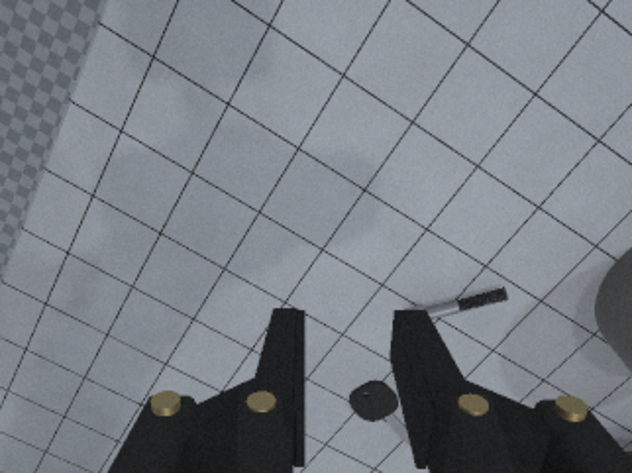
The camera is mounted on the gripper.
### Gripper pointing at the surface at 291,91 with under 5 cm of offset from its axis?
yep

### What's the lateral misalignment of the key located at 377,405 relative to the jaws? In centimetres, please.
My estimate is 3.8 cm right.

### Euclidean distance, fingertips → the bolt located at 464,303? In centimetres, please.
19.9 cm.

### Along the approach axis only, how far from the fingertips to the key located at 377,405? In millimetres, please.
About 171 mm, forward only.

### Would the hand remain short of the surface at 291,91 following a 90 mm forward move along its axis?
yep

